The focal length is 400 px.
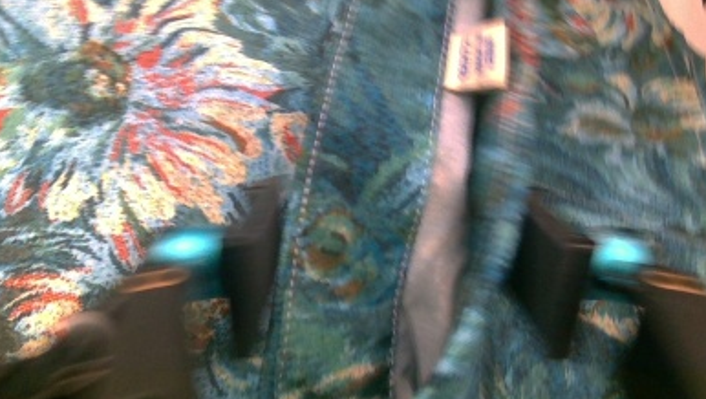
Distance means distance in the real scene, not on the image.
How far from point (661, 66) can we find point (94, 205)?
0.259m

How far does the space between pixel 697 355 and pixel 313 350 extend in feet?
0.219

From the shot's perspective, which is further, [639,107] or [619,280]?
[639,107]

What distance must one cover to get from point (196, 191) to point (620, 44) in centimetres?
21.9

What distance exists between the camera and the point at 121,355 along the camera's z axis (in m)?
0.050

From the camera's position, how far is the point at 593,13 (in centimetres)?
21.4

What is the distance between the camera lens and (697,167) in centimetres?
16.8

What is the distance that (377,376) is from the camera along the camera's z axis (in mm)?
90

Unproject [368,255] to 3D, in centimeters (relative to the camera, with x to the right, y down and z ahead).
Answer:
(0.4, 1.4, 9.8)

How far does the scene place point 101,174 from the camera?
0.128 metres

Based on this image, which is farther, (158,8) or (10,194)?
(158,8)

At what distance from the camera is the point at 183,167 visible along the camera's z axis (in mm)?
134

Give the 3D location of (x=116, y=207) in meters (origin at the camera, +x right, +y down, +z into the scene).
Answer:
(-0.075, 0.003, 0.124)

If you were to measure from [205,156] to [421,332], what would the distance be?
9.3 centimetres

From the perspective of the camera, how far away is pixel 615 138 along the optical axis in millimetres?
171

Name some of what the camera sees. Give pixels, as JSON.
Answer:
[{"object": "small cloth label", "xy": [478, 57]}]

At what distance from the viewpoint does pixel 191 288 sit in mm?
68

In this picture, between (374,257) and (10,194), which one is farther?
(10,194)
